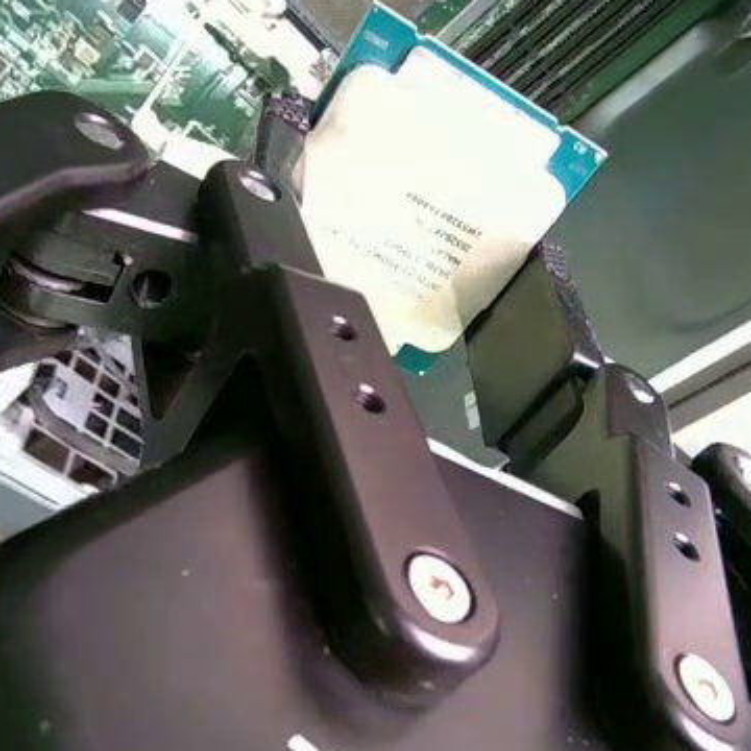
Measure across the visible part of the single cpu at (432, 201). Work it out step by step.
Actual size ≈ 4.1 cm
Edges: (313, 109), (517, 268)
Size in pixels = √((517 − 313)² + (268 − 109)²) = 259 px
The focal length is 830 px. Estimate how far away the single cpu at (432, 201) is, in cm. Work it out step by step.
Distance = focal length × actual size / size in pixels = 830 × 4.1 / 259 = 13.1 cm
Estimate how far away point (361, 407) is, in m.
0.073
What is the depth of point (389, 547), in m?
0.062
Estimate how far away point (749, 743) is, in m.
0.068
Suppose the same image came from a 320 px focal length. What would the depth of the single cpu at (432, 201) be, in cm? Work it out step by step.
Distance = focal length × actual size / size in pixels = 320 × 4.1 / 259 = 5.1 cm
